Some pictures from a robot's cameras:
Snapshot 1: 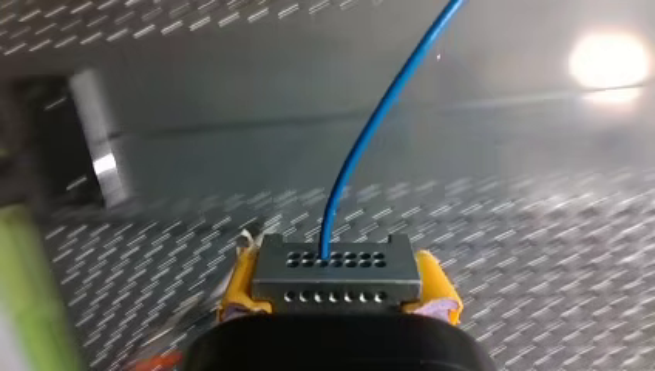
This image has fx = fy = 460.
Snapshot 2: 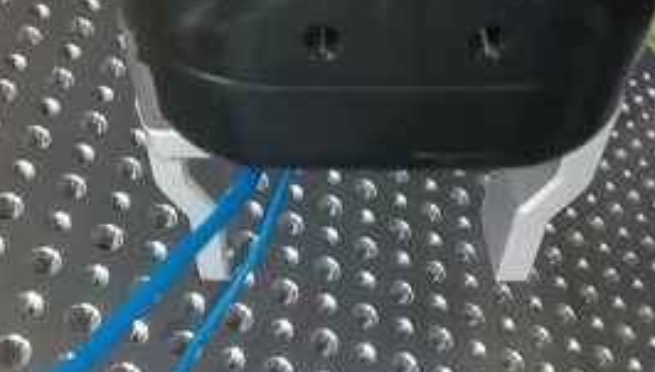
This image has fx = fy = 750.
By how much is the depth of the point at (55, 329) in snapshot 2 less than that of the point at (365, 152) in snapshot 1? 12.1 cm.
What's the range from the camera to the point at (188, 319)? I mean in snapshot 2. 21.2 cm.
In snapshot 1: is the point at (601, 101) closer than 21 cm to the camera Nope.
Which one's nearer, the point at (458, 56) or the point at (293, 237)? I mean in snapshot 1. The point at (458, 56).
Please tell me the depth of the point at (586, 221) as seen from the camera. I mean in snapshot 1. 30.6 cm.
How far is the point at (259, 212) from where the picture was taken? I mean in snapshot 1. 33.8 cm.
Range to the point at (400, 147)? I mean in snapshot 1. 30.9 cm.
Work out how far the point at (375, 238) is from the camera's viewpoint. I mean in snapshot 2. 26.6 cm.
